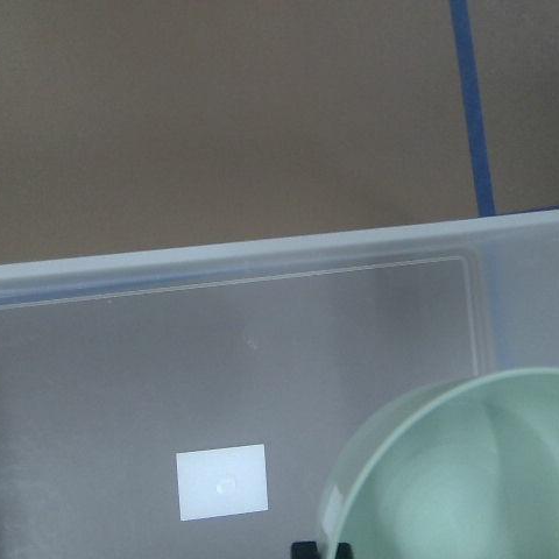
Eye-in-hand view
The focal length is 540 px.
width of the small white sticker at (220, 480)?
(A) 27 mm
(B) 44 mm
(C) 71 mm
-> B
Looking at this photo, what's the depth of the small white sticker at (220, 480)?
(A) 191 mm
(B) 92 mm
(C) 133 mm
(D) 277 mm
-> D
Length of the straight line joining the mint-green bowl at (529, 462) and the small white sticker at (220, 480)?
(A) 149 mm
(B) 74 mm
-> A
